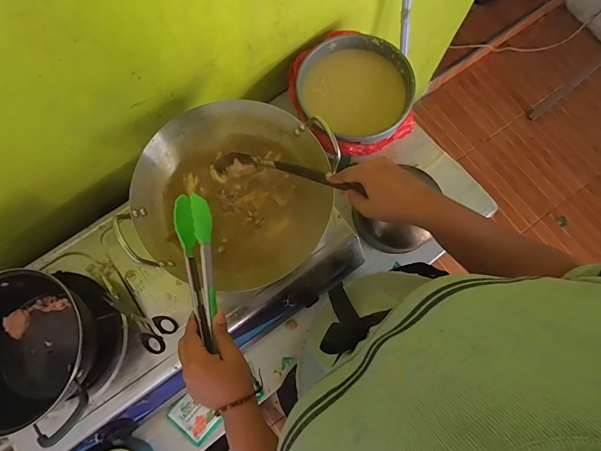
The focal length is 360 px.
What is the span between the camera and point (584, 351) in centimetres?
21.1

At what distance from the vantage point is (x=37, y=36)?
430mm

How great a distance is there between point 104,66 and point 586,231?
1633 mm

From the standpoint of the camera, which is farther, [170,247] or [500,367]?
[170,247]

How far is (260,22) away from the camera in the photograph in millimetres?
638

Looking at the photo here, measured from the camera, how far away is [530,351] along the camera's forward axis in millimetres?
224

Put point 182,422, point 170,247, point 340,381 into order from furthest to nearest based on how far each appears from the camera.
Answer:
point 182,422 → point 170,247 → point 340,381

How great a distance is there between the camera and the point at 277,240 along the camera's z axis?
634 millimetres

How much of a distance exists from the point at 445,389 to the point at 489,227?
0.789 ft

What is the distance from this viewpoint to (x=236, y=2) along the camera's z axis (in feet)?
1.846

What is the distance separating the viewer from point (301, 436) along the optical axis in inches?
10.84

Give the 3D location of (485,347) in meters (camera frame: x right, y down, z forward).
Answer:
(0.122, 0.081, 0.239)

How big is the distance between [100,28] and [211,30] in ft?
0.568

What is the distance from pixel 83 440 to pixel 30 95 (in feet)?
1.871

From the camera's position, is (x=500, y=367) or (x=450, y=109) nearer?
(x=500, y=367)

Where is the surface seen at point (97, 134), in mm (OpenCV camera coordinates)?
(-351, -158, 611)

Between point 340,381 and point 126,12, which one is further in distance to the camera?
point 126,12

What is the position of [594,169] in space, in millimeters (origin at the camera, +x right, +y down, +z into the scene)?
(1155, -220, 1424)

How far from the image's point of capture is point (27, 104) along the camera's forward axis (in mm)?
493

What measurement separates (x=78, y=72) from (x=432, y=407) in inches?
23.02

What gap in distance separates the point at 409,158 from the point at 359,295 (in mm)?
420

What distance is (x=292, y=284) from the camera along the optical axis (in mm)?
675

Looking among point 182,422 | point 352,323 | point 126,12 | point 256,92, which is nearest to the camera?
point 352,323
